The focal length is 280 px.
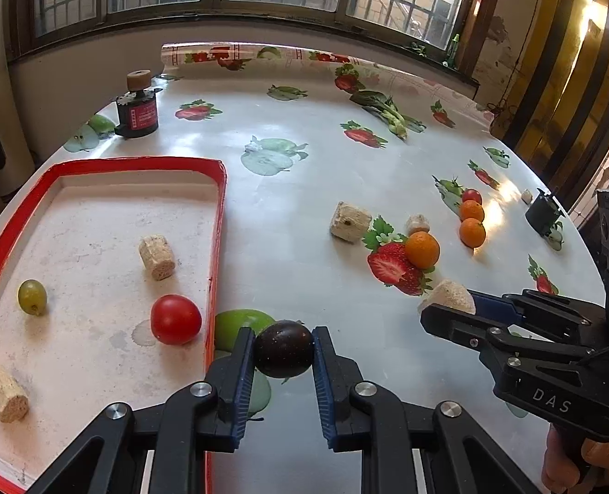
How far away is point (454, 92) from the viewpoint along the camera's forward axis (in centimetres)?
60.0

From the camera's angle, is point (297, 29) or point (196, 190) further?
point (297, 29)

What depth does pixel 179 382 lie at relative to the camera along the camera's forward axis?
0.482ft

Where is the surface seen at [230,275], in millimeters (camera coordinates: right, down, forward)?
(-57, 22, 212)

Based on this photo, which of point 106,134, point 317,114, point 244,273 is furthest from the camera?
point 317,114

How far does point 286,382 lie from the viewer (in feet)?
0.55

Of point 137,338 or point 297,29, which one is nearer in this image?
point 137,338

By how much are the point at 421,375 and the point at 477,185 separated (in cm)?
38.3

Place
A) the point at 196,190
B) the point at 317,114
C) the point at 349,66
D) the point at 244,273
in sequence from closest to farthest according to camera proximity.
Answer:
1. the point at 244,273
2. the point at 196,190
3. the point at 317,114
4. the point at 349,66

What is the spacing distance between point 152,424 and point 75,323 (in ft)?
0.48

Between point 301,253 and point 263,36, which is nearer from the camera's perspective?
point 301,253

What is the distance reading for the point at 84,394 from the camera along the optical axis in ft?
0.39

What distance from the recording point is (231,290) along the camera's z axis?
8.02 inches

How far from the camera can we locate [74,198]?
22.2 centimetres

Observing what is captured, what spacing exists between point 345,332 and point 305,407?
0.06 meters

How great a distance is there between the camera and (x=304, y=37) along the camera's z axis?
106.0 centimetres

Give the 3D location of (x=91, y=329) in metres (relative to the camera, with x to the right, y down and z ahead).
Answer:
(-0.146, 0.055, 0.149)

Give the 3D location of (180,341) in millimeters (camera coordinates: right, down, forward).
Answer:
(-74, 57, 153)

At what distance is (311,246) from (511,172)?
59.2cm

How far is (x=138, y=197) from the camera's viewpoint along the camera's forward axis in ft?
0.79

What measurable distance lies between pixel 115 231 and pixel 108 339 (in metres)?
0.10

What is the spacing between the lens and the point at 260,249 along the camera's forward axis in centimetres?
23.5

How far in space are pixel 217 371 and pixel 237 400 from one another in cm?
1.8
